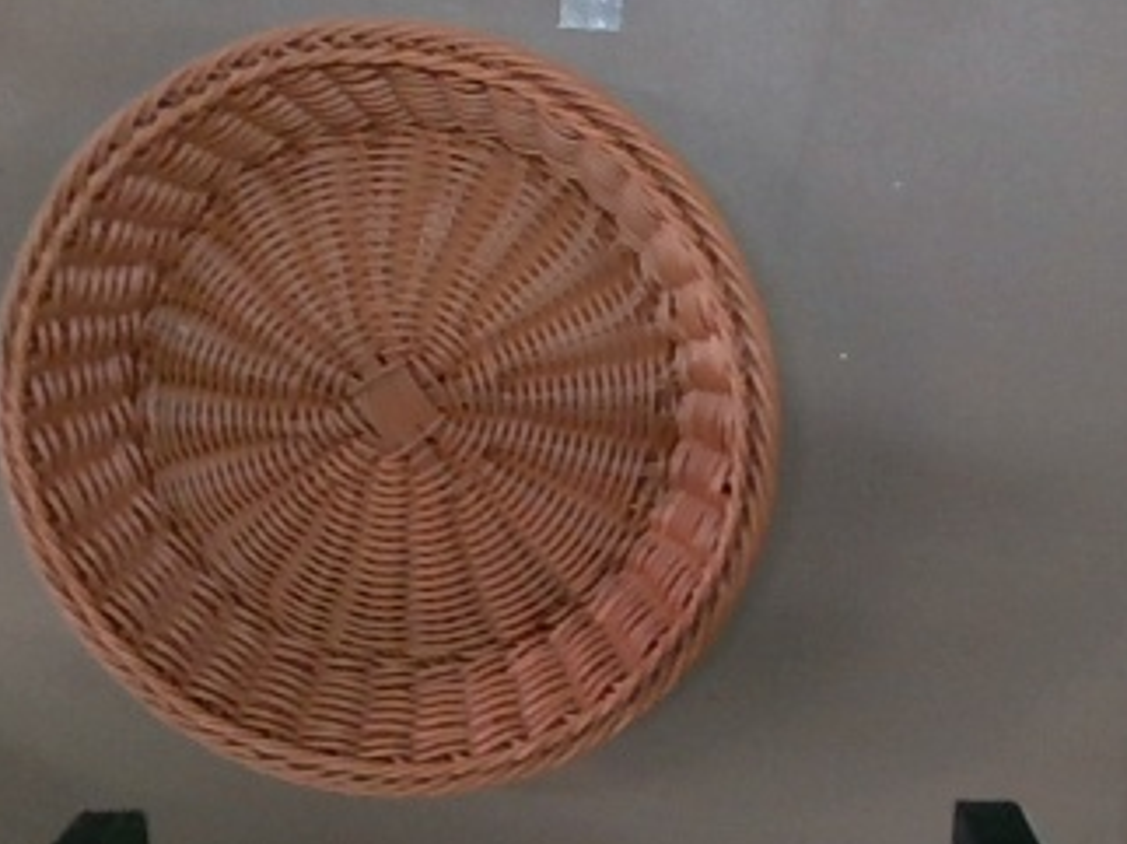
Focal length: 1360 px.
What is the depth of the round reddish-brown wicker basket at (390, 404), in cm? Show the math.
Actual size ≈ 29.1 cm
Opposite edges: (386, 22), (386, 793)
Apparent size = 793 - 22 = 771 px
Distance = focal length * actual size / apparent size = 1360 * 29.1 / 771 = 51.3 cm
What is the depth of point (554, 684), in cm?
53.5
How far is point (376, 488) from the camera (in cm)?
55.0
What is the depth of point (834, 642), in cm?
56.7
